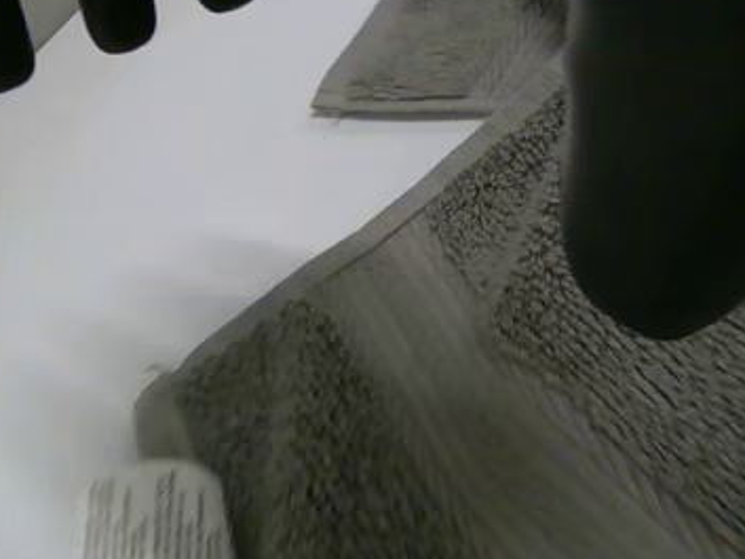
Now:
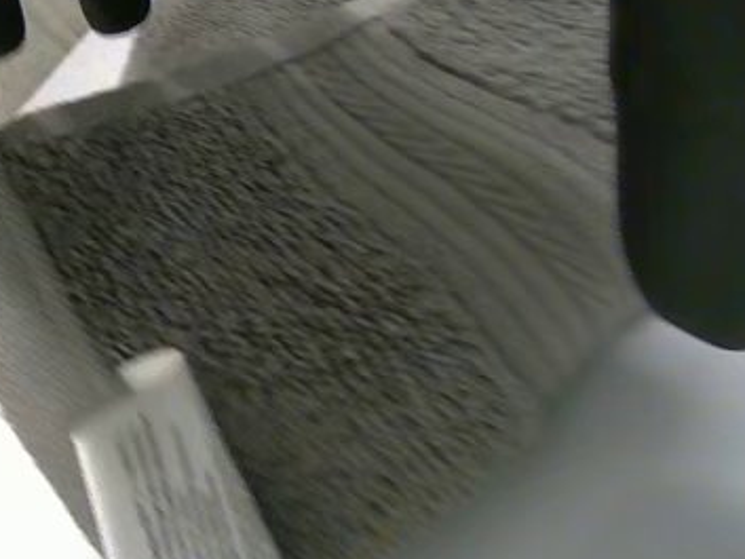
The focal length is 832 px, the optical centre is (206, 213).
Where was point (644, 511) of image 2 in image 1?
out of view
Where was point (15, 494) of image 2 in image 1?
out of view
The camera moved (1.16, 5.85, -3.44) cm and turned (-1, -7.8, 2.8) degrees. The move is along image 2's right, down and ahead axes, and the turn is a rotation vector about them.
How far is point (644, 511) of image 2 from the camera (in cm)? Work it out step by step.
Same point in image 1: out of view, so can't triangulate
Depth by eye ≈ 12.2 cm
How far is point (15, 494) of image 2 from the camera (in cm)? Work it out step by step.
Same point in image 1: out of view, so can't triangulate
Depth by eye ≈ 25.6 cm
